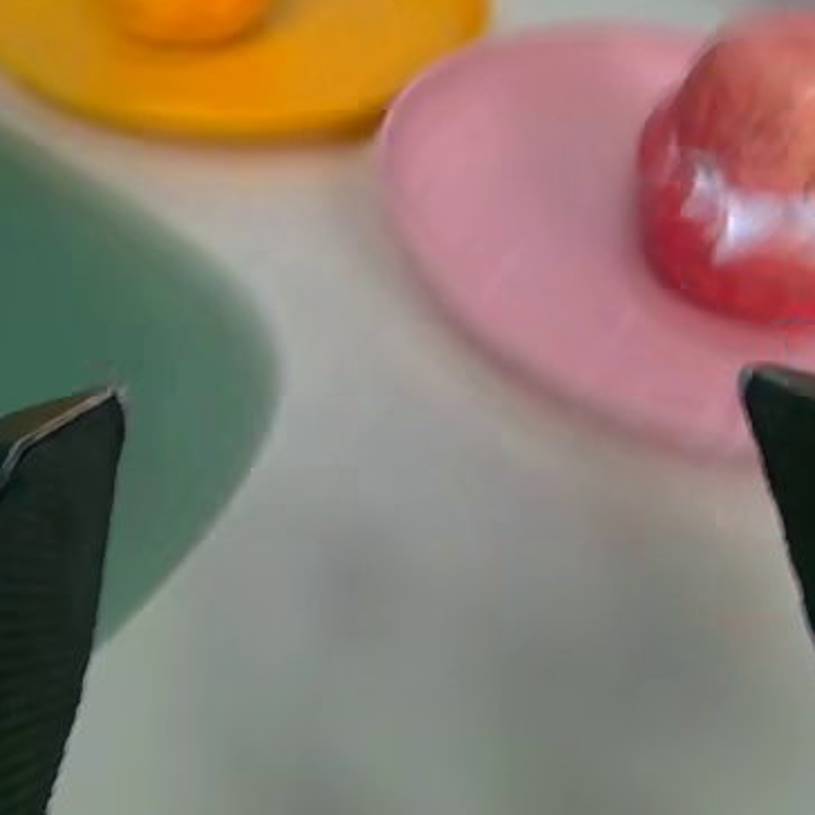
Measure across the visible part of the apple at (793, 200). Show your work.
Physical span ~ 8.0 cm
Edges: (793, 14), (793, 323)
Span in the image = 323 - 14 = 309 px
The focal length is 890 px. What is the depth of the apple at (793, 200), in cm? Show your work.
Depth = focal length * physical span / span in the image = 890 * 8.0 / 309 = 23.0 cm
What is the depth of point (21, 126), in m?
0.290
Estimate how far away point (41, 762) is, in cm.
7.3
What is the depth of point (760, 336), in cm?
23.5
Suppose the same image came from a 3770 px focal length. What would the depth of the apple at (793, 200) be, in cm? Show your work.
Depth = focal length * physical span / span in the image = 3770 * 8.0 / 309 = 97.6 cm
